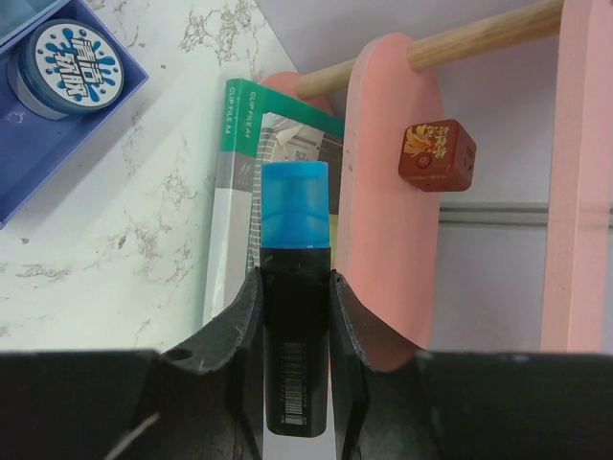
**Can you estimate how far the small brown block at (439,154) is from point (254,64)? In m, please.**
about 0.277 metres

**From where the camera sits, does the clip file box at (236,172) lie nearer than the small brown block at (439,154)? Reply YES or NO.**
NO

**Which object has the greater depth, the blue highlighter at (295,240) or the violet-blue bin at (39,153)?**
the violet-blue bin

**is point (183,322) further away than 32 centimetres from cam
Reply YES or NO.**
YES

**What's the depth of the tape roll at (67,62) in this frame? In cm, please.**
about 27.3 centimetres

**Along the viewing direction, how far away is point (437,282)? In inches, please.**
about 24.8 inches

